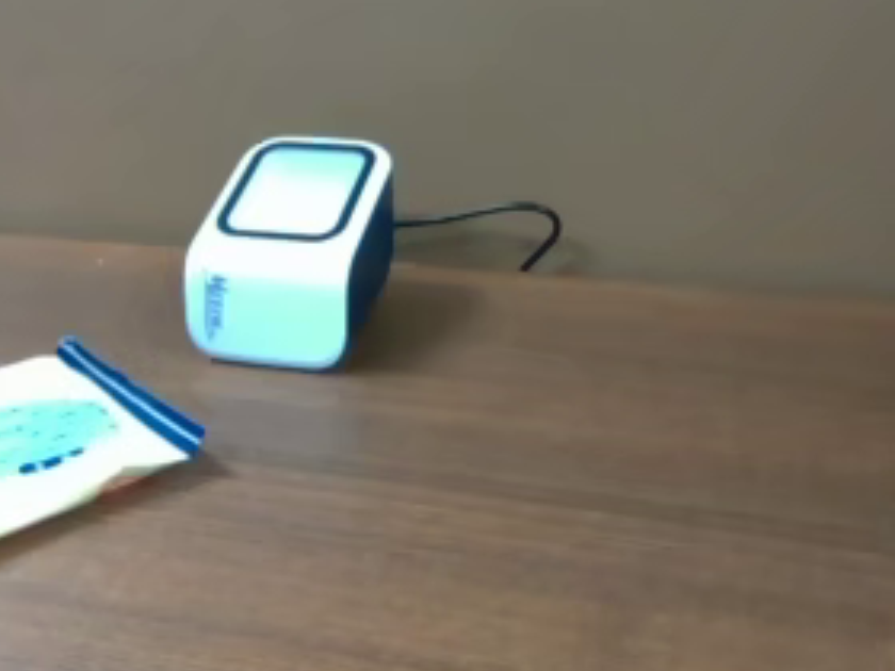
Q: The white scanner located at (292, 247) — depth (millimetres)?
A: 520 mm.
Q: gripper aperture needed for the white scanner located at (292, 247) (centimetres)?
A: 10.5 cm.
